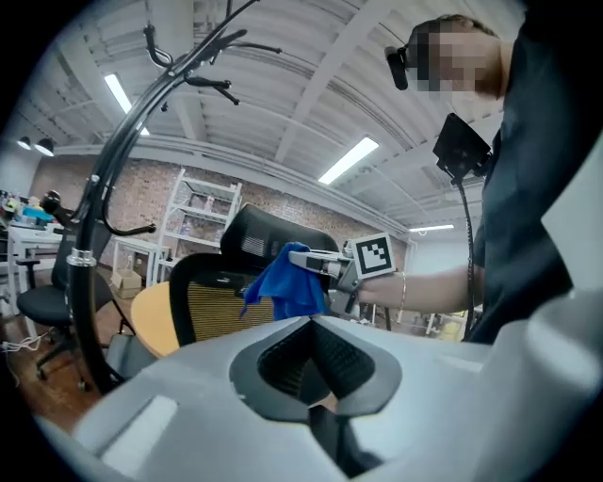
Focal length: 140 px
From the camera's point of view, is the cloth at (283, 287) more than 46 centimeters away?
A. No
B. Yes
A.
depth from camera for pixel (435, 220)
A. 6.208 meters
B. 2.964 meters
B.
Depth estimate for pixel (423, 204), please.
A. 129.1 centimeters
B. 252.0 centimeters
B.
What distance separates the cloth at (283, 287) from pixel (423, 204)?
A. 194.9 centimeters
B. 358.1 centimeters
B.
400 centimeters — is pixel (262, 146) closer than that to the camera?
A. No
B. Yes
B.
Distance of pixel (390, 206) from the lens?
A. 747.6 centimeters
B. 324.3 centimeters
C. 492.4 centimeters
B.
